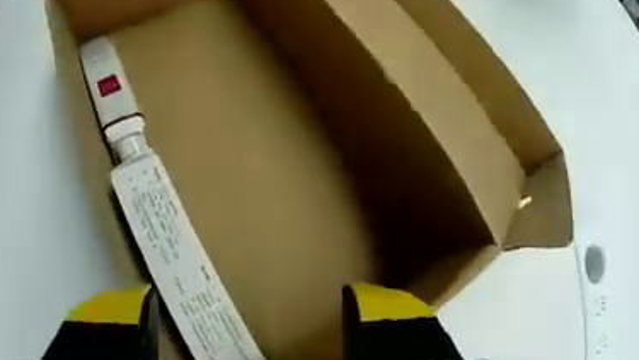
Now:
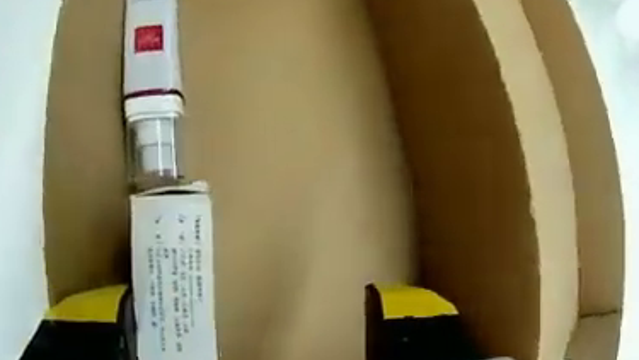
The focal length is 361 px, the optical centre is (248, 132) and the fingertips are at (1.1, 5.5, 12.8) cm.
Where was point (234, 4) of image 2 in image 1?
[160, 52]
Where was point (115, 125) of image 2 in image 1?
[102, 146]
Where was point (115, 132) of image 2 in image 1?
[103, 150]
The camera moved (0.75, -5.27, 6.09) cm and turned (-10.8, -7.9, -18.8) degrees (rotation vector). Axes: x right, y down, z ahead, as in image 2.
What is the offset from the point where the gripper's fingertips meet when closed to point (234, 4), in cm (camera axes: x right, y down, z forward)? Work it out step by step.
Match in image 1: (160, 52)
Lens distortion: small
With the camera's turn undone = (160, 52) rotated by (10.8, 7.9, 18.8) degrees = (250, -38)
Shift in y = -38 − 4 = -42 px
Pixels from centre = -38 − 132 = -170 px
Depth = (focal length × move down − pixels from centre × move ahead) ÷ shift = (361 × (-5.27) − (-170) × 6.09) ÷ (-42) = (-1902.47 − (-1035.3)) ÷ (-42) = -867.17 ÷ (-42) = 20.6 cm
Right of the camera ≈ -0.8 cm
Down from the camera ≈ -7.6 cm
From the fingertips = (right, down, depth) − fingertips = (-0.8, -7.6, 20.6) − (1.1, 5.5, 12.8) = (-1.9, -13.1, 7.8) cm
Would the fingertips close on that exact spot? no
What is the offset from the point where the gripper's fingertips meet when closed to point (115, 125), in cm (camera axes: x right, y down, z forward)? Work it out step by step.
Match in image 1: (102, 146)
Lens distortion: small
With the camera's turn undone = (102, 146) rotated by (10.8, 7.9, 18.8) degrees = (168, 40)
Shift in y = 40 − 125 = -85 px
Pixels from centre = 40 − 132 = -92 px
Depth = (focal length × move down − pixels from centre × move ahead) ÷ shift = (361 × (-5.27) − (-92) × 6.09) ÷ (-85) = (-1902.47 − (-560.28)) ÷ (-85) = -1342.19 ÷ (-85) = 15.8 cm
Right of the camera ≈ -6.1 cm
Down from the camera ≈ -0.3 cm
From the fingertips = (right, down, depth) − fingertips = (-6.1, -0.3, 15.8) − (1.1, 5.5, 12.8) = (-7.2, -5.8, 3.0) cm
Would the fingertips close on that exact spot? no
